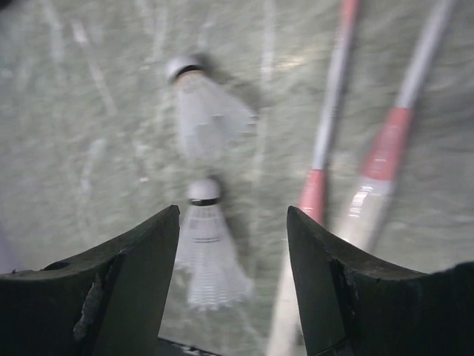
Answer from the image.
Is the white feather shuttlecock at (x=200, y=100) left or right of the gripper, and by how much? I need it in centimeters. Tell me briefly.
Best guess: 2.5 cm to the left.
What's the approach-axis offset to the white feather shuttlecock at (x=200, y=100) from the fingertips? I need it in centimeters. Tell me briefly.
9.1 cm ahead.
